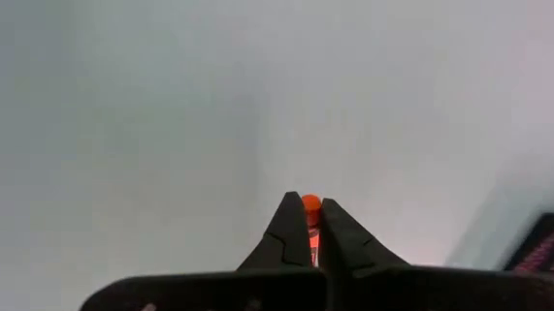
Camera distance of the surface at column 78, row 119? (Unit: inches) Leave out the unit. 4
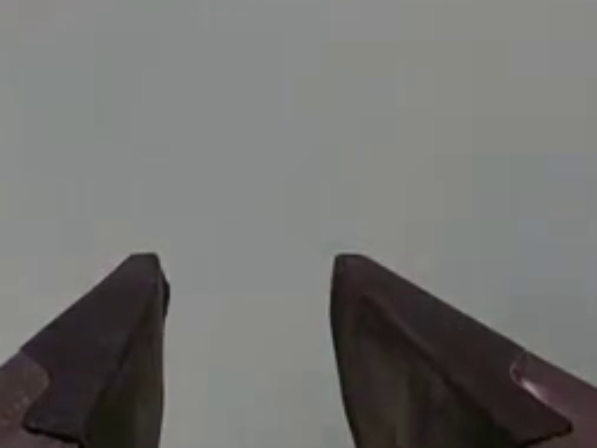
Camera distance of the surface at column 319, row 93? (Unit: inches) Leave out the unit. 10
